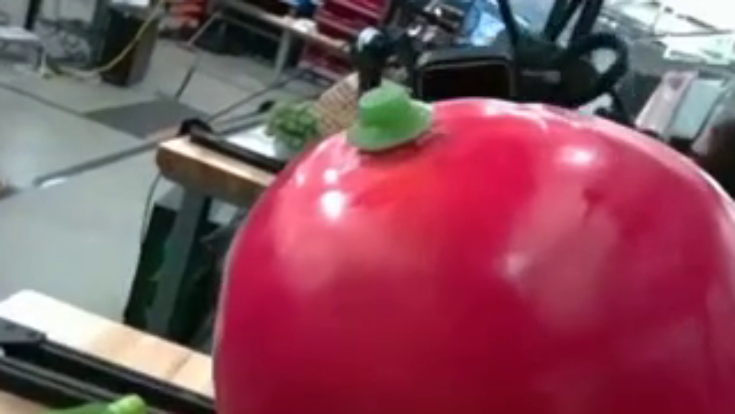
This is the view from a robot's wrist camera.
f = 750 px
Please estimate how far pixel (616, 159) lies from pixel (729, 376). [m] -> approximately 0.02 metres
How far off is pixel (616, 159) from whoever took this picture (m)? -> approximately 0.07 metres
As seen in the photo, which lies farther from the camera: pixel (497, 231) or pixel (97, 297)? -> pixel (97, 297)
